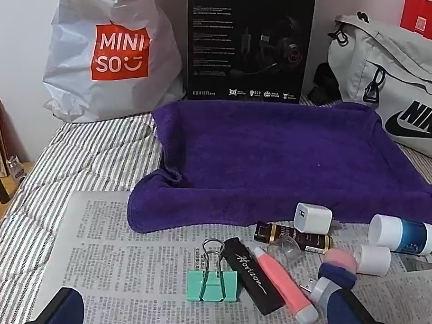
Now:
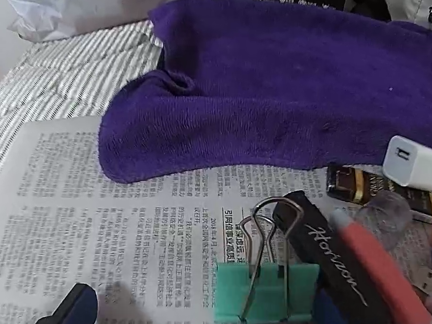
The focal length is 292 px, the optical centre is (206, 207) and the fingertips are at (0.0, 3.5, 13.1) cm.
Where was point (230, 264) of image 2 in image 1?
[194, 273]
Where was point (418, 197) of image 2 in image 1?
[314, 238]
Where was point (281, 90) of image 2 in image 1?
[237, 176]
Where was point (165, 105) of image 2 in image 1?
[164, 193]
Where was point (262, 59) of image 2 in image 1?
[229, 151]
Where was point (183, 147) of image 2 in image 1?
[174, 214]
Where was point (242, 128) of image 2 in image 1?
[206, 205]
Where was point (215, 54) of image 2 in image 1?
[197, 150]
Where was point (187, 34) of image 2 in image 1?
[179, 134]
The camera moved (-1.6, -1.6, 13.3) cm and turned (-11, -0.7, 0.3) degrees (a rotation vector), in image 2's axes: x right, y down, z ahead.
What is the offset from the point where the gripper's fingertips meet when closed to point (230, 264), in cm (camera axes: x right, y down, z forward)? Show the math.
Same point in image 1: (194, 273)
Lens distortion: small
Corrected for the turn = (194, 273) rotated by (11, 0.7, -0.3) degrees = (198, 216)
Parallax in y = 216 - 264 = -48 px
Pixels from centre = 216 - 207 = 9 px
Depth = (focal length · move down - pixels from centre · move ahead) / parallax = (292 · (-1.6) - 9 · 13.3) / (-48) = (-467.2 - 119.7) / (-48) = -586.9 / (-48) = 12.2 cm
Right of the camera = (x - centre x) · depth / focal length = (230 - 206) · 12.2 / 292 = 1.0 cm
Down from the camera = (y - centre y) · depth / focal length = (264 - 207) · 12.2 / 292 = 2.4 cm
Offset = (right, down, depth) - fingertips = (1.0, 2.4, 12.2) - (0.0, 3.5, 13.1) = (1.0, -1.1, -0.9) cm
Would the fingertips close on that exact spot? maybe
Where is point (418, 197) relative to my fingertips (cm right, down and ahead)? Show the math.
Same point in image 1: (314, 238)
Lens distortion: too large to triangulate
Depth ≈ 14.0 cm
Right of the camera ≈ 12.6 cm
Down from the camera ≈ -0.6 cm
Offset = (right, down, depth) - fingertips = (12.6, -0.6, 14.0) - (0.0, 3.5, 13.1) = (12.6, -4.1, 0.9) cm
Would the fingertips close on that exact spot? no
